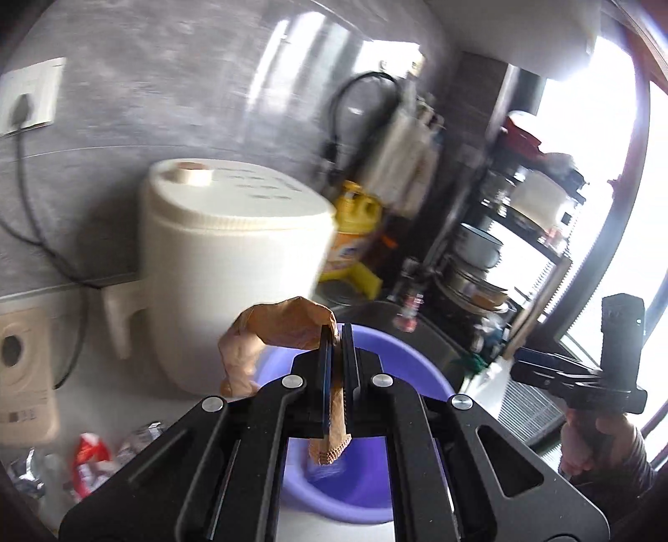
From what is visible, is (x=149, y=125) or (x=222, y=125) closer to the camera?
(x=149, y=125)

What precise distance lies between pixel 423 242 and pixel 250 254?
59.3cm

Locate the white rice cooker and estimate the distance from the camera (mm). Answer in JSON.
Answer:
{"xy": [234, 266], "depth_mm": 194}

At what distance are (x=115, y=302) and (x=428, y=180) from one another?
69.1 cm

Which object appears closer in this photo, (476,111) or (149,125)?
(149,125)

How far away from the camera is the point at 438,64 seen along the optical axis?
1.611 feet

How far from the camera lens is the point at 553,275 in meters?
0.436

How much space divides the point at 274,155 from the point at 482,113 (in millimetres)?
583

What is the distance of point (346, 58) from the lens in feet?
1.164

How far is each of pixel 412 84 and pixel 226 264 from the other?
1.881ft

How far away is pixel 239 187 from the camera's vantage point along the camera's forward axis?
0.232 m

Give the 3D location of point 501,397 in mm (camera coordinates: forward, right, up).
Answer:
(457, 402, -310)

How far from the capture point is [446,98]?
1.922ft

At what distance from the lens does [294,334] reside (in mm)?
128

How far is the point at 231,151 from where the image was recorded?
1.140ft

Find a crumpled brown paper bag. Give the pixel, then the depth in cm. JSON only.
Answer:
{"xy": [284, 330], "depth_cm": 12.8}

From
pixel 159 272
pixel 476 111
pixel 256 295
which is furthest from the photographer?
pixel 476 111

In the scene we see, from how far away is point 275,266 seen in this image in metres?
0.224

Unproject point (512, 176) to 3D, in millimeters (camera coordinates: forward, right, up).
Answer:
(506, 457, 232)
